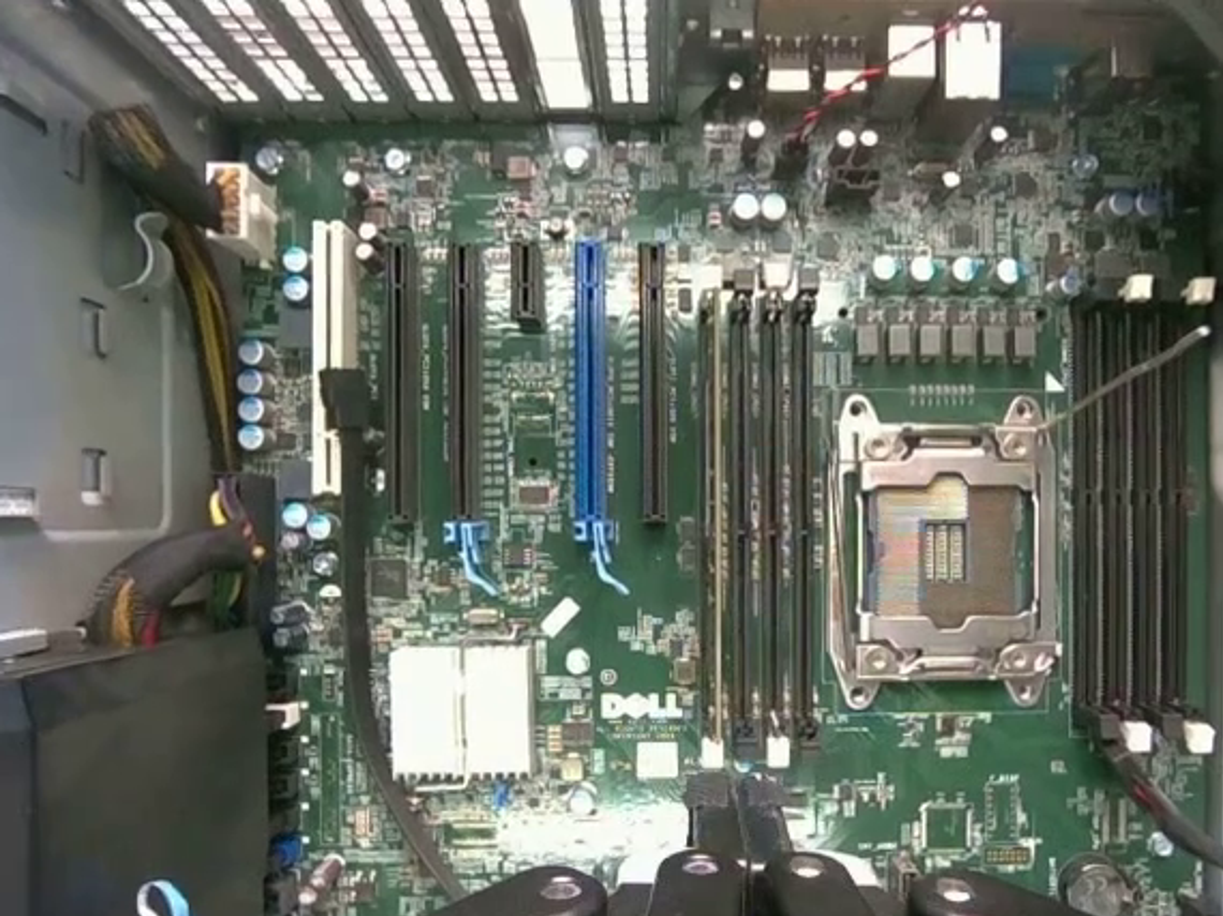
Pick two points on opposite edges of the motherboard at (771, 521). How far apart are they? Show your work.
Actual size: about 30.5 cm
Edges: (279, 539), (1205, 506)
Size in the image = sqrt((1205 - 279)^2 + (539 - 506)^2) = 927 px
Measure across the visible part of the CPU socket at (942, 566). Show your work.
Actual size: about 8.4 cm
Edges: (940, 426), (944, 682)
Size in the image = sqrt((944 - 940)^2 + (682 - 426)^2) = 256 px
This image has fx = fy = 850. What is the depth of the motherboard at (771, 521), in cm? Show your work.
Depth = focal length * actual size / size in the image = 850 * 30.5 / 927 = 28.0 cm
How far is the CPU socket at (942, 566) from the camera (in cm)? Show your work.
Depth = focal length * actual size / size in the image = 850 * 8.4 / 256 = 27.9 cm
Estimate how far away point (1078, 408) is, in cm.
25.6
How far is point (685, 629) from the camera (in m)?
0.280
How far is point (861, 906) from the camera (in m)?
0.099
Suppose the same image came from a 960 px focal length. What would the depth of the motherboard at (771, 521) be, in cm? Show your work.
Depth = focal length * actual size / size in the image = 960 * 30.5 / 927 = 31.6 cm
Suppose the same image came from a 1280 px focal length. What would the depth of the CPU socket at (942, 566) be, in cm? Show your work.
Depth = focal length * actual size / size in the image = 1280 * 8.4 / 256 = 42.0 cm
